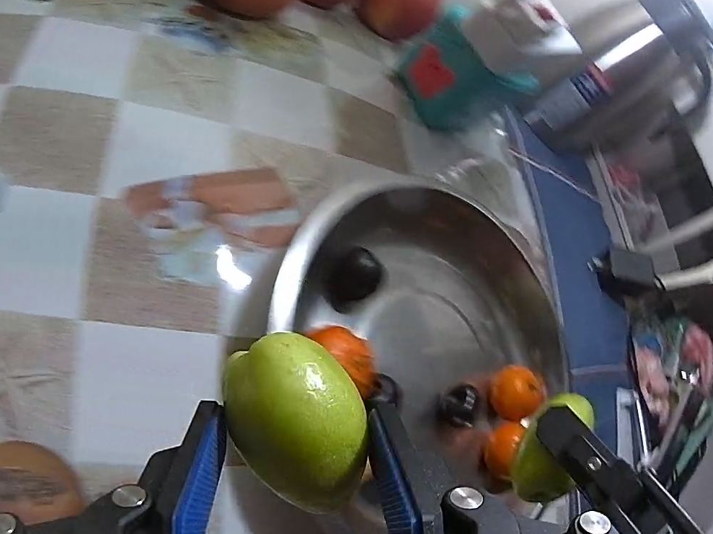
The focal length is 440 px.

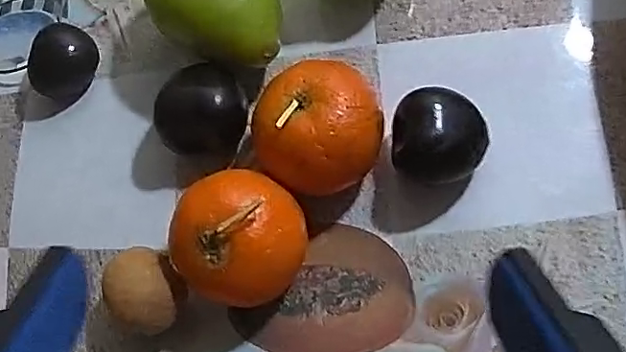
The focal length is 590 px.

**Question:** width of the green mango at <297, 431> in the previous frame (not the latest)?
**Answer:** 3.6 centimeters

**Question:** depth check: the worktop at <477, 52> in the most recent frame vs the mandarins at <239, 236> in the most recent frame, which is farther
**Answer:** the worktop

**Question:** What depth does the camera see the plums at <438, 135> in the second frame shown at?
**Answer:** 14.8 centimeters

